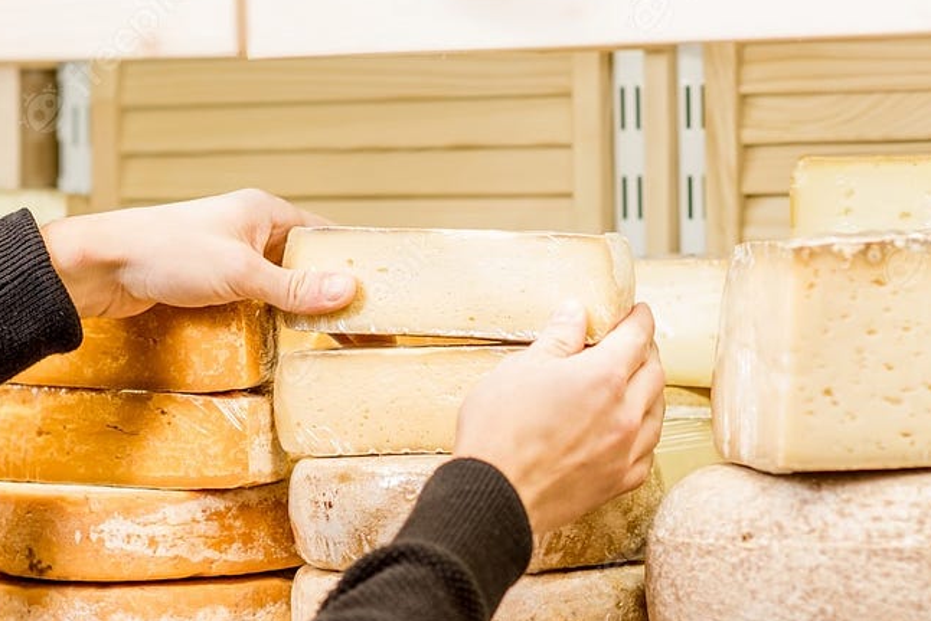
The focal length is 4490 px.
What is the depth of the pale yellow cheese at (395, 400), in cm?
247.8
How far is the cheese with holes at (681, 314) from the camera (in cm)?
268.6
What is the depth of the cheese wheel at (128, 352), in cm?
256.6
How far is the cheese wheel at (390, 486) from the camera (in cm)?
247.6
